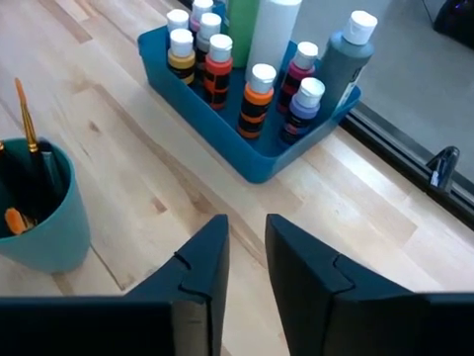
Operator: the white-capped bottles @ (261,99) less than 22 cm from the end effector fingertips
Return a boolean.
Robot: False
